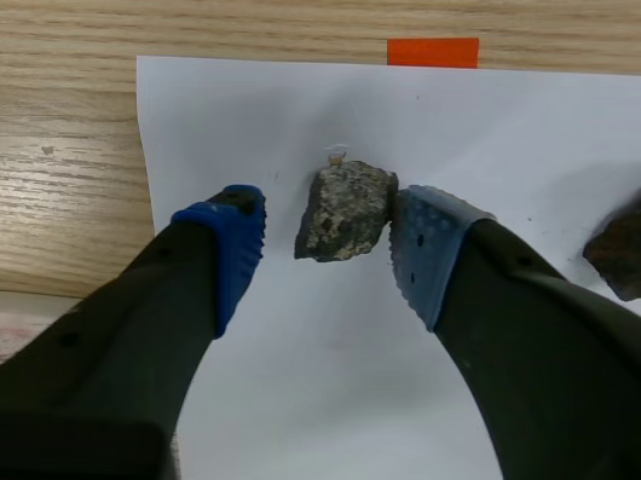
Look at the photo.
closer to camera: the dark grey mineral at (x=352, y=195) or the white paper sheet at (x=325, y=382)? dark grey mineral
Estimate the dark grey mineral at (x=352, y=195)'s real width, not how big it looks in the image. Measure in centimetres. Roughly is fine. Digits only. 2
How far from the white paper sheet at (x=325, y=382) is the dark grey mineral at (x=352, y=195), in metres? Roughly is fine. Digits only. 0.08
